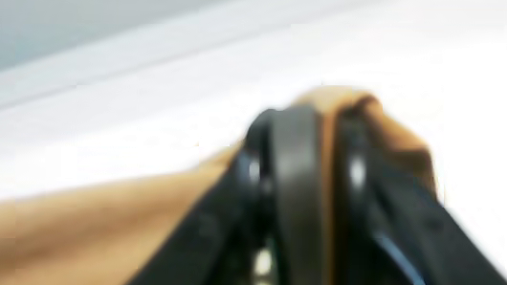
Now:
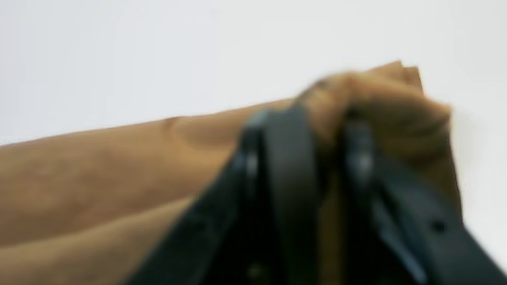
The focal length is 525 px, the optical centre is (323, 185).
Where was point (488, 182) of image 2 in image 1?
out of view
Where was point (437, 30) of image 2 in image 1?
out of view
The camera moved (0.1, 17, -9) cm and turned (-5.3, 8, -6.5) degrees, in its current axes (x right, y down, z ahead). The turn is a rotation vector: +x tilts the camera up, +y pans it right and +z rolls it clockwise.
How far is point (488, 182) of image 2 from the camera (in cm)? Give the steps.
Same point in image 1: out of view, so can't triangulate
Depth by eye ≈ 26.3 cm
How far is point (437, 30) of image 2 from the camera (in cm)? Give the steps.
Same point in image 1: out of view, so can't triangulate
Depth by eye ≈ 32.9 cm
